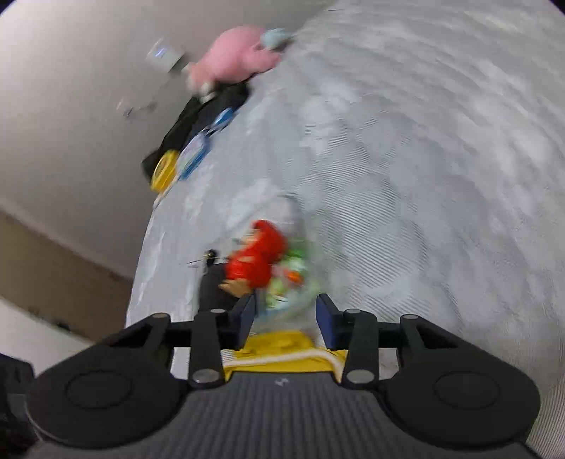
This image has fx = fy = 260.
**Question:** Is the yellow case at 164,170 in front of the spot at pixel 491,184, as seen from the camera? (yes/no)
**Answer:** no

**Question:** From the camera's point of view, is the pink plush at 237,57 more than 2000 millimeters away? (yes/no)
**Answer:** no

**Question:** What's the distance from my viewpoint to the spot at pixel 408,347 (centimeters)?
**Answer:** 6.9 centimeters

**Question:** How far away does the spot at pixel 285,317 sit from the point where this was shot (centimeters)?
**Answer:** 25.4 centimeters

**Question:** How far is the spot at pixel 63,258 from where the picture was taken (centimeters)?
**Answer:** 169.2 centimeters

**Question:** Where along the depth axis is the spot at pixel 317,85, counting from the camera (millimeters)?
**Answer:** 473 millimeters

